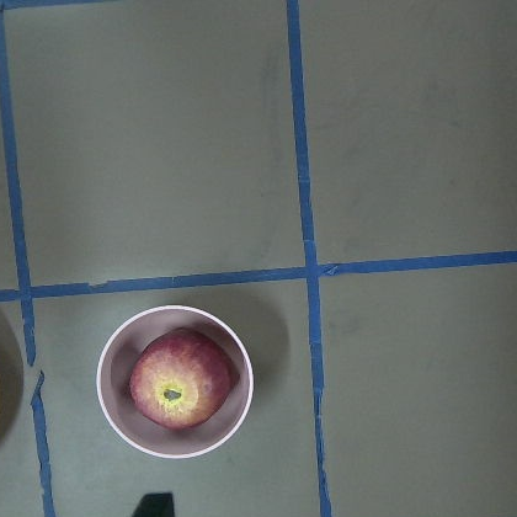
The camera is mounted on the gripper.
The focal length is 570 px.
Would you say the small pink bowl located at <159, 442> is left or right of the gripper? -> Left.
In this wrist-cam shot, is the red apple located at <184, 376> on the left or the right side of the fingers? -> Left.
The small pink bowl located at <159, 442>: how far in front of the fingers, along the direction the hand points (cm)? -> 29.6 cm.
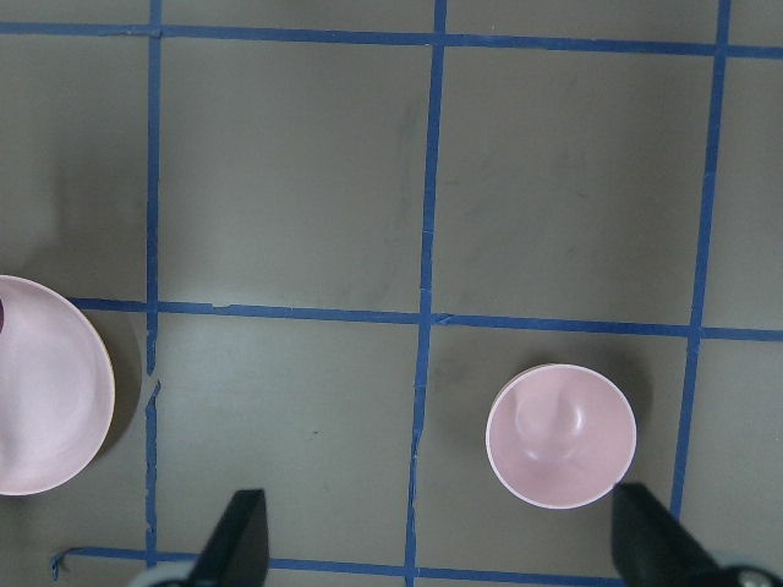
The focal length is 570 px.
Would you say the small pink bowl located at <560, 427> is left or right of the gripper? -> Right.
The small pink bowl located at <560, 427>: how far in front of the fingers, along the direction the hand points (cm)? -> 34.1 cm.
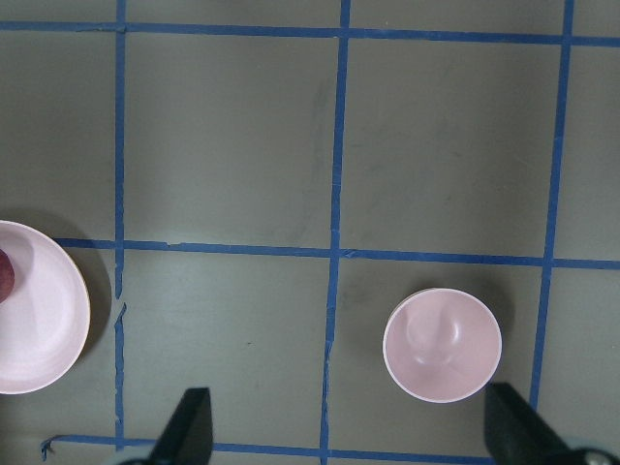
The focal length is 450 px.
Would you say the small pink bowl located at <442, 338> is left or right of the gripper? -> Right.
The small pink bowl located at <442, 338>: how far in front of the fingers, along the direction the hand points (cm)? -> 34.3 cm.
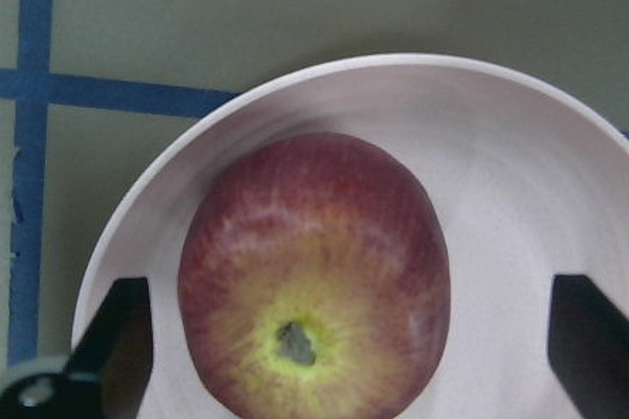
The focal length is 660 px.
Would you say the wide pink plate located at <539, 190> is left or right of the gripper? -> Right.
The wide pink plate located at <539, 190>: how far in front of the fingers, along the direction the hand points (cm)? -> 6.0 cm.
